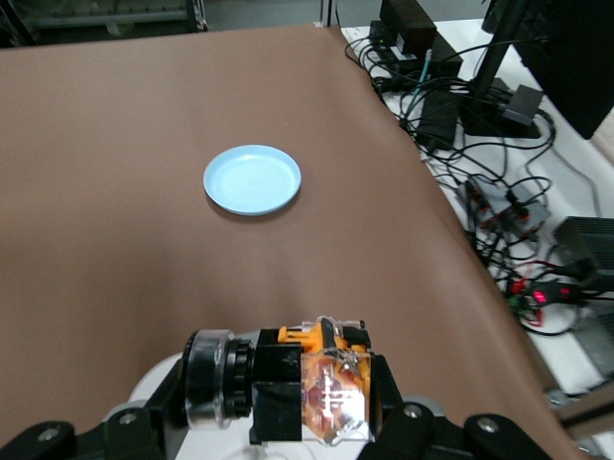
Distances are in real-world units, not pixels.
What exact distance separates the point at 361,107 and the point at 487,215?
0.417 meters

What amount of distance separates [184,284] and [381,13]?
100.4cm

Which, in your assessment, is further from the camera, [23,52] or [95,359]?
[23,52]

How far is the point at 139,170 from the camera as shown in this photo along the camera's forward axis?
771mm

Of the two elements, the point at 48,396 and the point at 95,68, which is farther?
the point at 95,68

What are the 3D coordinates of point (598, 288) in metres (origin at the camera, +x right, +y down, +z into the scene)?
(0.455, 0.092, 0.594)

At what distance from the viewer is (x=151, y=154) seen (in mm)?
803

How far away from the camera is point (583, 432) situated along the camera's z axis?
1.552 feet

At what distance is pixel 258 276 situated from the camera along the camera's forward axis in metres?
0.628

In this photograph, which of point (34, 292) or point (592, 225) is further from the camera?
point (592, 225)

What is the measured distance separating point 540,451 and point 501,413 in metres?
0.502

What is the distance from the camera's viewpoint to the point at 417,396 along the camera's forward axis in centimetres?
51.9

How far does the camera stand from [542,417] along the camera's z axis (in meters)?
0.507

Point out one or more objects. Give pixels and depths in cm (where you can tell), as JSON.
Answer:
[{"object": "switch", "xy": [317, 388], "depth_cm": 13.0}, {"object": "box lid", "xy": [151, 384]}]

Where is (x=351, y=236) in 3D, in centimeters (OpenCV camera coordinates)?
(8.0, 1.1, 68.8)

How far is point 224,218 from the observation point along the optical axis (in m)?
0.702

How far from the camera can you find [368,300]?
1.993 feet

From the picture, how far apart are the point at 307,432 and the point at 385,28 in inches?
47.47
